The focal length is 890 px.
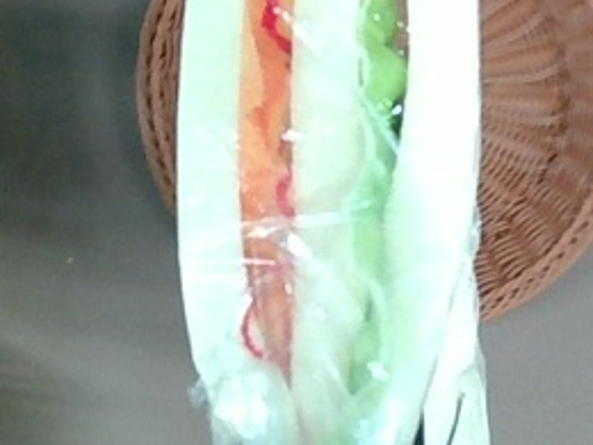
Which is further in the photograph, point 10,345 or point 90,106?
point 10,345

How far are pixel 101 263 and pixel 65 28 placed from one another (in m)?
0.166

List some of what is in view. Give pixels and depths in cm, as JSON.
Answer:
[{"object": "sandwich", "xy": [329, 204], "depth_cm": 13.2}, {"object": "basket", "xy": [553, 78], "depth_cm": 52.5}]

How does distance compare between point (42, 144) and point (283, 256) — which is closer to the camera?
point (283, 256)

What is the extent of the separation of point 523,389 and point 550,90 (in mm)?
217

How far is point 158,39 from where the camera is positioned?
20.72 inches

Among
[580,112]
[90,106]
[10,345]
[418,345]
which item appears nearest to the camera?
[418,345]

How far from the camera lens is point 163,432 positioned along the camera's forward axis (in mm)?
689

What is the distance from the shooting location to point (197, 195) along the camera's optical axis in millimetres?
135

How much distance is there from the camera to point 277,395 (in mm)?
127

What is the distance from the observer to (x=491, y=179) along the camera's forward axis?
0.559m

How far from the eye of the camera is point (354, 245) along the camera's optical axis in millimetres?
130

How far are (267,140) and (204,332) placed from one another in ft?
0.098

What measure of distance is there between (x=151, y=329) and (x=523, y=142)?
11.73 inches

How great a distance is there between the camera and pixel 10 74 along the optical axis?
24.05 inches

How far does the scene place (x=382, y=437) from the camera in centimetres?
12.4

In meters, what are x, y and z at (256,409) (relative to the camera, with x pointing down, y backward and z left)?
(0.026, -0.126, 0.005)

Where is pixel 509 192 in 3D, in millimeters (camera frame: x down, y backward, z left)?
(-19, -557, -137)
